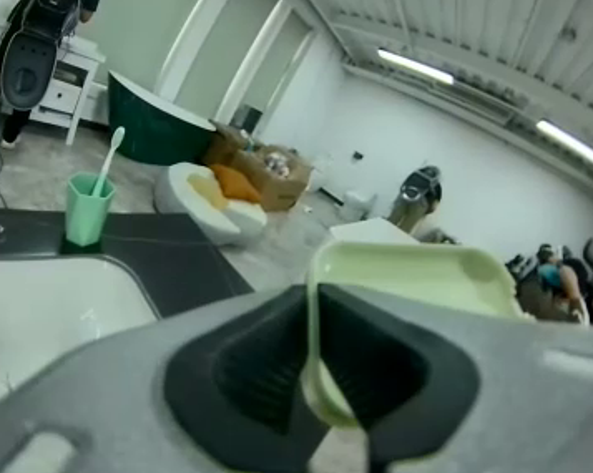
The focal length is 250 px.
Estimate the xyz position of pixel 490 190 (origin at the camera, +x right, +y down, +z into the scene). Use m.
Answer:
(3.166, -0.574, 3.434)

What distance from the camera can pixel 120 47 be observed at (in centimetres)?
169.1

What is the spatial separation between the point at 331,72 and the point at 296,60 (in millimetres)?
932

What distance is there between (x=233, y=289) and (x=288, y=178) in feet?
7.624

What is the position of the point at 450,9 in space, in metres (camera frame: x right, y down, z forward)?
(1.613, -2.182, 1.569)

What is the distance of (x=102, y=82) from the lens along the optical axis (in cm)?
181.9

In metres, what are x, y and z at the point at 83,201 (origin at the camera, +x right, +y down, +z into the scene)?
(-0.277, -0.028, 0.273)

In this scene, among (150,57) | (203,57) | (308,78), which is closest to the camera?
(150,57)

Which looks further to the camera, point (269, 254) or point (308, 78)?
point (308, 78)

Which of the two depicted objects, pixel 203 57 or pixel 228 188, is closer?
pixel 228 188

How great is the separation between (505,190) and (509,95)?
1.540 metres

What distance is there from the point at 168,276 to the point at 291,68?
4.003 m

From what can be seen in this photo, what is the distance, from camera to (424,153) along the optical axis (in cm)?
388.7

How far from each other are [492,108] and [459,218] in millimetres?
1850

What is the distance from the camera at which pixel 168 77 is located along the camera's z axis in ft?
7.109

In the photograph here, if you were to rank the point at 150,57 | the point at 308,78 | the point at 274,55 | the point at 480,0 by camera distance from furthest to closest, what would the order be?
the point at 308,78 → the point at 274,55 → the point at 150,57 → the point at 480,0

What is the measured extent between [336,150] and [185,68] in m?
3.227

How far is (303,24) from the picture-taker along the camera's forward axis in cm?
290.5

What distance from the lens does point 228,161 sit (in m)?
2.631

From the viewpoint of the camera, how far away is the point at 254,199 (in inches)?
88.05

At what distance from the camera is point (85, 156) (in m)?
1.628

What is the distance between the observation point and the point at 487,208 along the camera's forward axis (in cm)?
351.6

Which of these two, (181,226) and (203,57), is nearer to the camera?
(181,226)
